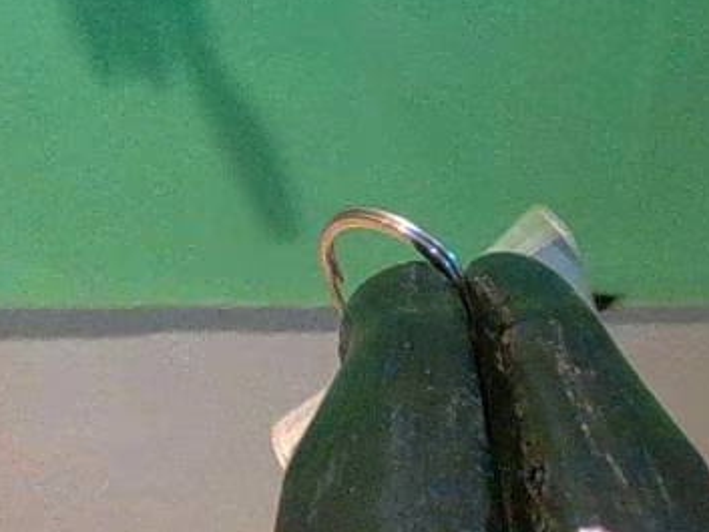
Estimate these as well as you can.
1. Compute the depth of the point at (53, 193) in camera coordinates. A rough figure will do.
39 centimeters
2. What's the distance to the point at (519, 480) from the camera position? A rough figure will do.
6 centimeters
3. How far back from the lens is the point at (240, 101)? A rough figure will do.
35 centimeters
4. Let me know the depth of the point at (135, 41). A rough figure will do.
34 centimeters
5. Taking depth into account, what's the distance between the point at (240, 101) and the point at (529, 177)? A rough figure will do.
13 centimeters
6. From where this photo was taken, how far away is the point at (193, 111)? A rough figure will do.
35 centimeters
7. Estimate how far from the lens the point at (529, 177) is. A rough figure will do.
36 centimeters
